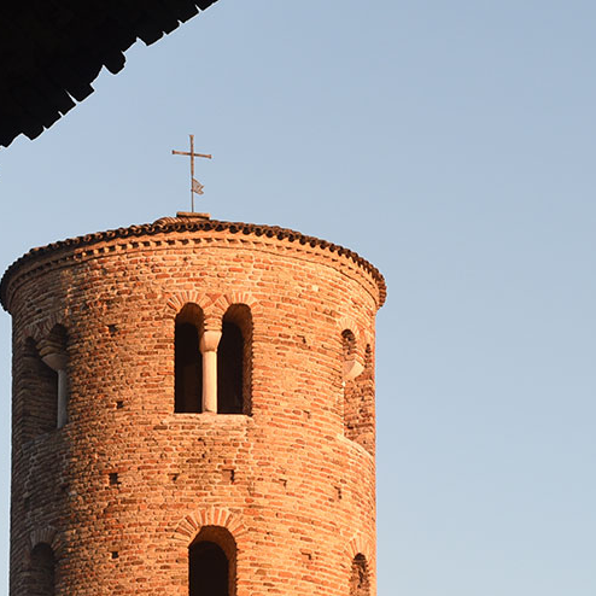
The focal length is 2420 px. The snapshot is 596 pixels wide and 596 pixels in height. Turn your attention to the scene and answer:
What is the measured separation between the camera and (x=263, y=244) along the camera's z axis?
1142 inches

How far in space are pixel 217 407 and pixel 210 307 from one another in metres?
1.21

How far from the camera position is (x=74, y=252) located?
29.2m

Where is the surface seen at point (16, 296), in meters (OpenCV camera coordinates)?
(-3.48, -0.03, 29.76)

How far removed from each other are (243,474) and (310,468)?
91cm

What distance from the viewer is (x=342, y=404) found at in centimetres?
2916

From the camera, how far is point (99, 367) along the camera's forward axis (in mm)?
28312

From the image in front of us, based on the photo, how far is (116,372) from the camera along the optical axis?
28.2 m

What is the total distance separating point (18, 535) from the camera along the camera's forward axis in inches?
1135

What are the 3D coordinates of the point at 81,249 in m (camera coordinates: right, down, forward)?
(-2.61, -0.59, 29.09)

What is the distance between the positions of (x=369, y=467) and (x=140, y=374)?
3353mm

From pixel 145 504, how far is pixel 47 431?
6.18 ft

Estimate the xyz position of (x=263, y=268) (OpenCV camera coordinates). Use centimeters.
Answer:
(-41, -35, 2889)

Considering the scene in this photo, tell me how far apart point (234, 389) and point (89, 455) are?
1961 millimetres

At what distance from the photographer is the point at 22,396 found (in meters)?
29.2

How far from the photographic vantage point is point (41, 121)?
5893mm

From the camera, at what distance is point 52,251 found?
29.3 meters

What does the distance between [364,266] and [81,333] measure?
3.76 m
